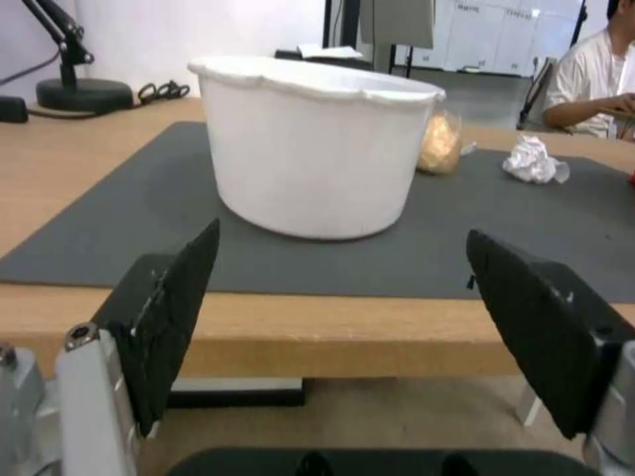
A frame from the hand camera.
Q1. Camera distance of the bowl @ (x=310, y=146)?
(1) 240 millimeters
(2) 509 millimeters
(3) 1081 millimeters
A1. 1

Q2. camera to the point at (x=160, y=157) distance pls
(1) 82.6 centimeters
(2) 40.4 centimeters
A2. 2

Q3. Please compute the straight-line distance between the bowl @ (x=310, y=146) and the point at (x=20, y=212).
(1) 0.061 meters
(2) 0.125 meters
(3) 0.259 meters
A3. 3

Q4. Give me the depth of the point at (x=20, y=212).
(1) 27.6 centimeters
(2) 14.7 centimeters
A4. 1

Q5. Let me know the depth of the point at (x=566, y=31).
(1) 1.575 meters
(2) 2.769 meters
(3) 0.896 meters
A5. 2

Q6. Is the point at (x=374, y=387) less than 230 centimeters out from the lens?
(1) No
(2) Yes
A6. 2

